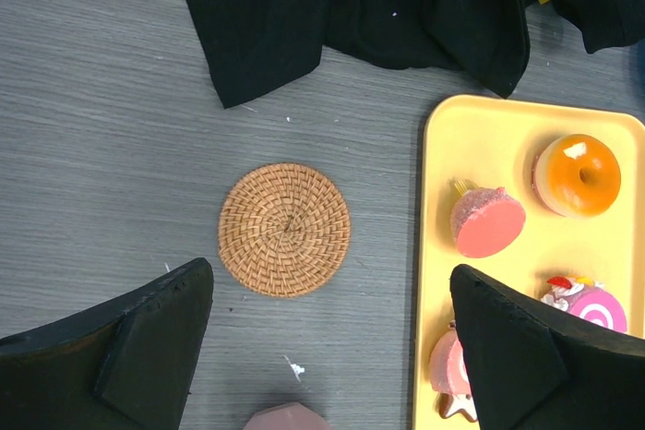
If you ran np.fliplr on the photo, which side would the orange donut appear on, right or left?
left

Sorting the image centre and the orange donut by x ascending, which comes first, the centre or the object?
the centre

